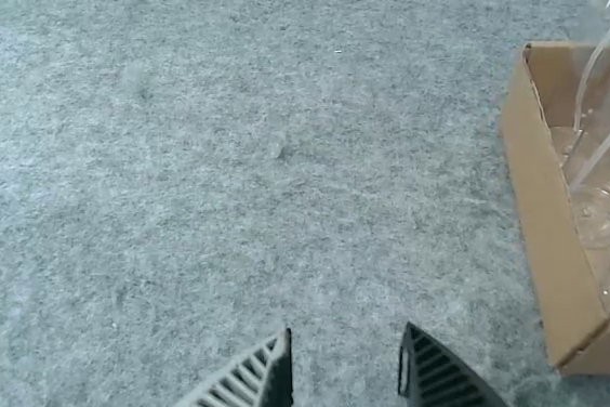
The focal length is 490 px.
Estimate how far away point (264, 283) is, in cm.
23.3
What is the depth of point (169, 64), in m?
0.324
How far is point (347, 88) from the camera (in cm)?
30.8
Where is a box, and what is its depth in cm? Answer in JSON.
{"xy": [545, 238], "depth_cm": 21.2}
